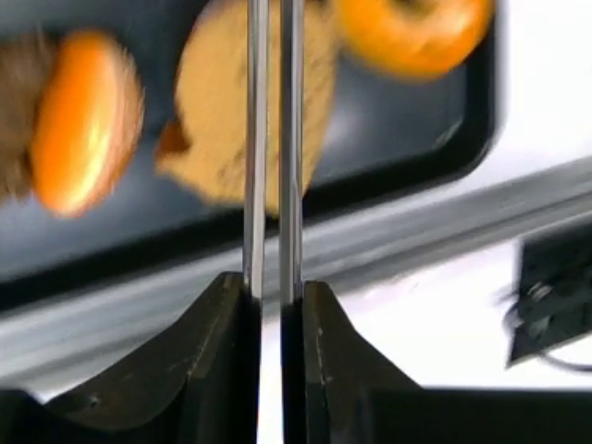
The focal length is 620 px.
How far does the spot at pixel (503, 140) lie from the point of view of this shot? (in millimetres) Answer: 420
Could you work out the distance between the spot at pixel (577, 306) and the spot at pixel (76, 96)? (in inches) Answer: 16.6
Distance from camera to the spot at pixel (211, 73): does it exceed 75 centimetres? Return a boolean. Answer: false
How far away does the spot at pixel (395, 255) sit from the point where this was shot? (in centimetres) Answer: 43.1
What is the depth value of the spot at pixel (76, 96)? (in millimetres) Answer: 270
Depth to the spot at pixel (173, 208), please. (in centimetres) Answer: 35.4
